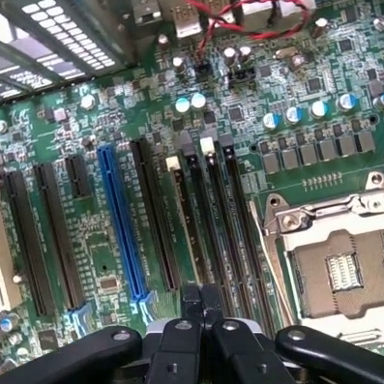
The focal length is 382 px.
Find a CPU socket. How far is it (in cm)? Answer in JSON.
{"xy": [340, 273], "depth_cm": 21.1}
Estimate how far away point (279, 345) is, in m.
0.10
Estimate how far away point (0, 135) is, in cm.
23.7
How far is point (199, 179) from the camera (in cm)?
21.7
